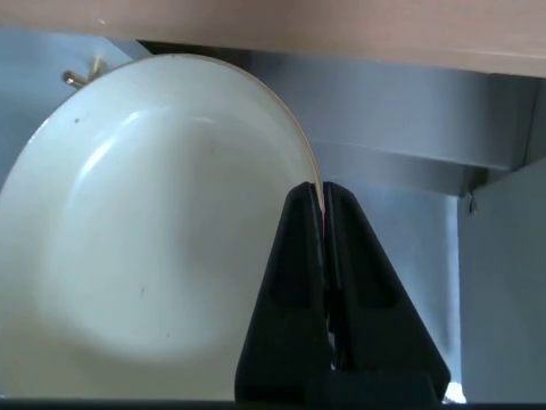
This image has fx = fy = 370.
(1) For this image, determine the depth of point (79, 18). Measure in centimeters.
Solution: 20.1 centimeters
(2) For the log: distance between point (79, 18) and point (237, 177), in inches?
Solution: 5.1 inches
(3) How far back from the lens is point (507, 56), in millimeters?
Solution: 150 millimeters
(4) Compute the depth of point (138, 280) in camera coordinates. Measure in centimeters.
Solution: 16.7 centimeters
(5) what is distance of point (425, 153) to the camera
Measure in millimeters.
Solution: 499 millimeters
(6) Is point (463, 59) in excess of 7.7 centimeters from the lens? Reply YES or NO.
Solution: YES
